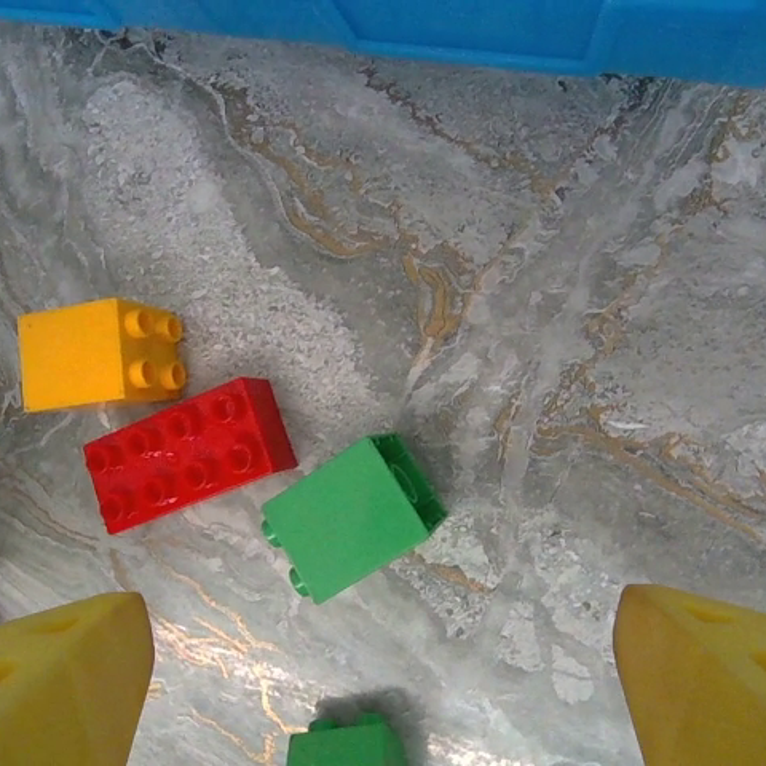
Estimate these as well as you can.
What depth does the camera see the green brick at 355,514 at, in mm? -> 169
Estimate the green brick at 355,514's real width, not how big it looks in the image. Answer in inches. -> 1.2
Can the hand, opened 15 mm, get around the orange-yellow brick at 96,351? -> No
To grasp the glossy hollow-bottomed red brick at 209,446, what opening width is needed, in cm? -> 3.1
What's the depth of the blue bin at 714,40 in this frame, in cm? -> 14.0
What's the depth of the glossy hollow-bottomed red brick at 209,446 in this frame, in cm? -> 19.5
